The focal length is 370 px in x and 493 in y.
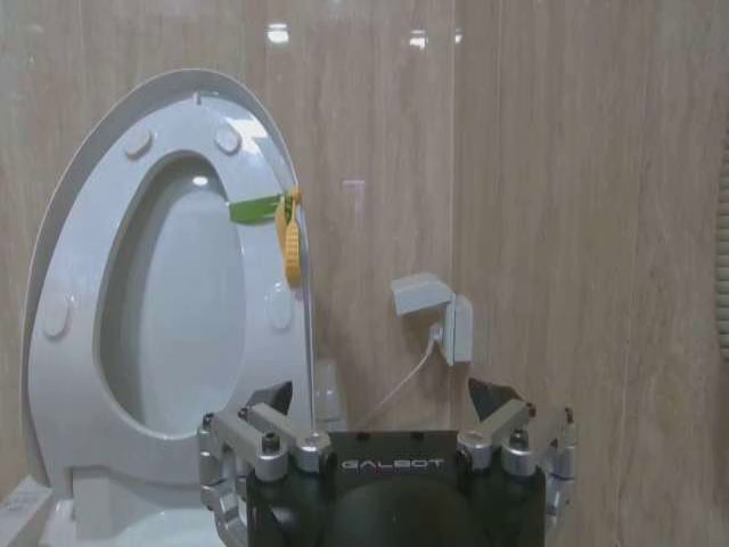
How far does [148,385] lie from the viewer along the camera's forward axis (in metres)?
0.54

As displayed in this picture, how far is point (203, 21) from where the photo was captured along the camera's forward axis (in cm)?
80.8

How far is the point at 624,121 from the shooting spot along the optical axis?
37.6 cm

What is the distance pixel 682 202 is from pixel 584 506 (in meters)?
0.28

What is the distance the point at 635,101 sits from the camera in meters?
0.36

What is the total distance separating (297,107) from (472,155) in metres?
0.40

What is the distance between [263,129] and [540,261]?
438 mm

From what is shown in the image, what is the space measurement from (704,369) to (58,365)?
0.68 metres

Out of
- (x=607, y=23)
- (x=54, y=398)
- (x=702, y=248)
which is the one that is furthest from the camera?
(x=54, y=398)

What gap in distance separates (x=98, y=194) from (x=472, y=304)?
0.69 m

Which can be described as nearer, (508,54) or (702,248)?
(702,248)

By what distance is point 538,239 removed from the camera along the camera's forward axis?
1.794ft

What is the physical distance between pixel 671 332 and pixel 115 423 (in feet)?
2.04

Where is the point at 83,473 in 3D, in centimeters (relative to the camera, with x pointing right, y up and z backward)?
(-36.8, -19.1, -47.6)

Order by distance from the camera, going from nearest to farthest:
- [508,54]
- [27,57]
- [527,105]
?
[527,105] → [508,54] → [27,57]

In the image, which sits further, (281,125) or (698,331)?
(281,125)

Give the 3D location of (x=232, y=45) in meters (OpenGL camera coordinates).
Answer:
(-0.298, 0.386, -0.815)

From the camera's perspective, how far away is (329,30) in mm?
830

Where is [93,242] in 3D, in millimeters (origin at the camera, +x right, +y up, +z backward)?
(-382, 37, -514)

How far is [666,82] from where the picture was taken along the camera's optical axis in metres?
0.33

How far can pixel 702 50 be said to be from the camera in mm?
295

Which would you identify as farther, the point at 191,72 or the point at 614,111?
the point at 191,72

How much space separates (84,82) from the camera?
0.79 meters
